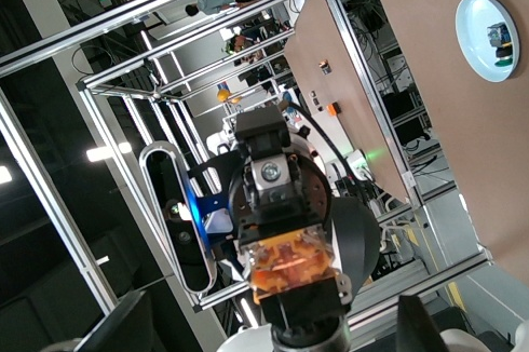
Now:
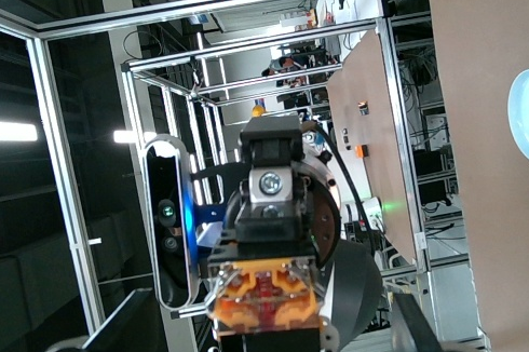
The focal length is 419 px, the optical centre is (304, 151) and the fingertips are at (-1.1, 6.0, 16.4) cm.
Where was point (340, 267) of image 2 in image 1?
[340, 223]
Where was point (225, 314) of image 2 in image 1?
[260, 282]
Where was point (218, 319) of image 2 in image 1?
[256, 286]
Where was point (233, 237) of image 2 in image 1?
[252, 221]
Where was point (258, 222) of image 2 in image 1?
[271, 206]
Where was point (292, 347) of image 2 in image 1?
[316, 295]
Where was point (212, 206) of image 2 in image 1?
[210, 197]
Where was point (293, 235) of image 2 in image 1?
[300, 210]
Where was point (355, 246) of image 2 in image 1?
[349, 201]
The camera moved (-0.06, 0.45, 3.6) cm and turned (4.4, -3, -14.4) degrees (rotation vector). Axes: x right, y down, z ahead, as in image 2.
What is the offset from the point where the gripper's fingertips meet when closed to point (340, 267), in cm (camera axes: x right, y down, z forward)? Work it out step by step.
In image 1: (340, 223)
Lens distortion: small
Corrected for the turn = (340, 223) rotated by (-4.4, 3, 14.4) degrees = (339, 266)
Shift in x = 339 - 340 = -1 px, too small to triangulate
Estimated depth ~ 40.0 cm
Right of the camera = (x - centre x) * depth / focal length = (340 - 304) * 40.0 / 419 = 3.4 cm
Down from the camera = (y - centre y) * depth / focal length = (267 - 151) * 40.0 / 419 = 11.1 cm
Offset = (right, down, depth) - fingertips = (3.4, 11.1, 40.0) - (-1.1, 6.0, 16.4) = (4.5, 5.1, 23.6) cm
Between the fingers? no
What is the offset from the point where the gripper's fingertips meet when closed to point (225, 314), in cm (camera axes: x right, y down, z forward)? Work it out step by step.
In image 1: (260, 282)
Lens distortion: too large to triangulate
Estimated depth ~ 16.8 cm
Right of the camera = (x - centre x) * depth / focal length = (225 - 304) * 16.8 / 419 = -3.2 cm
Down from the camera = (y - centre y) * depth / focal length = (314 - 151) * 16.8 / 419 = 6.5 cm
Offset = (right, down, depth) - fingertips = (-3.2, 6.5, 16.8) - (-1.1, 6.0, 16.4) = (-2.1, 0.5, 0.4) cm
Between the fingers? maybe
